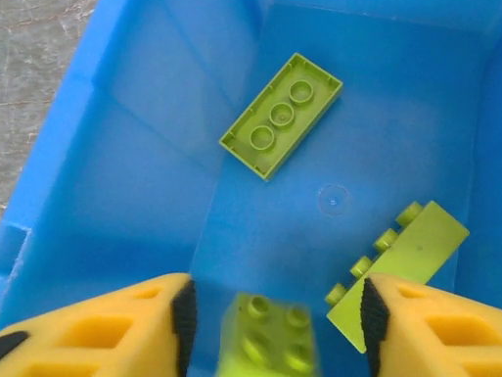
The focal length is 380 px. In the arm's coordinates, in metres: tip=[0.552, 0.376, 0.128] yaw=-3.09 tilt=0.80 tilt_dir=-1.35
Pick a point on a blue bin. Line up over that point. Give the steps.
Blue bin: pixel (108, 130)
Where the gripper would land: (312, 283)
Gap right in the picture ≈ -0.050 m
Gap up in the picture ≈ 0.044 m
Picture right, in the arm's axes = (cos(yaw), sin(yaw)) = (cos(-3.09), sin(-3.09)) = (-0.999, -0.052)
Picture up, in the arm's axes = (-sin(yaw), cos(yaw)) = (0.052, -0.999)
Move = gap right × picture right + gap up × picture up = -0.050 × (-0.999, -0.052) + 0.044 × (0.052, -0.999) = (0.052, -0.041) m
Goal = tip + move = (0.552, 0.376) + (0.052, -0.041) = (0.604, 0.335) m
Distance to move = √(0.052² + (-0.041)²) = 0.066 m
Lined up already (within 0.02 m)? 0.066 ≥ 0.02, so no
